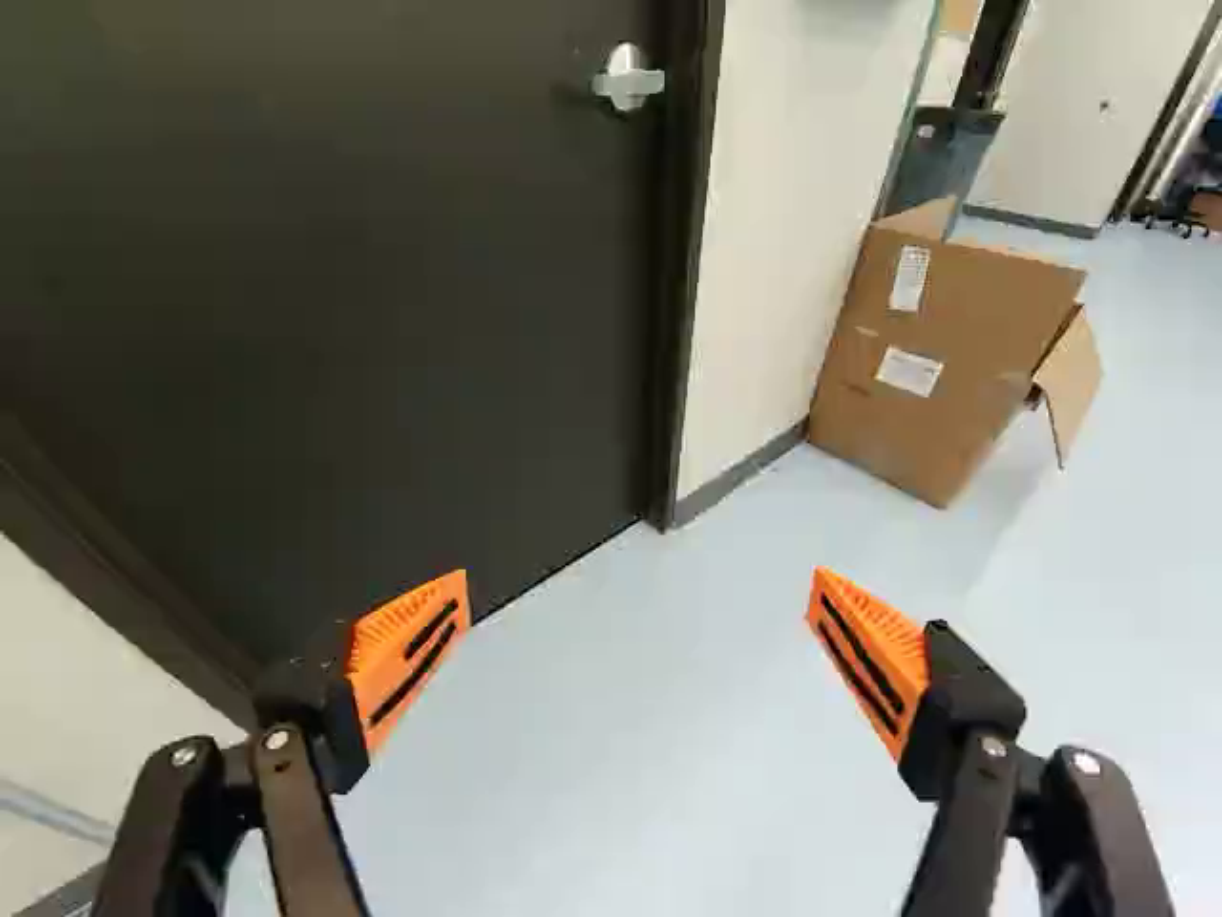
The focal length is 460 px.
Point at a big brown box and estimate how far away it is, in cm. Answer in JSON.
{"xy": [957, 333], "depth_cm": 115.5}
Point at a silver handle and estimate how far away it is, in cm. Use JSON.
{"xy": [625, 81], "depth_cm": 61.6}
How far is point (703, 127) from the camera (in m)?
0.713
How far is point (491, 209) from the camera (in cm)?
65.3
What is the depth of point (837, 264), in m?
1.205
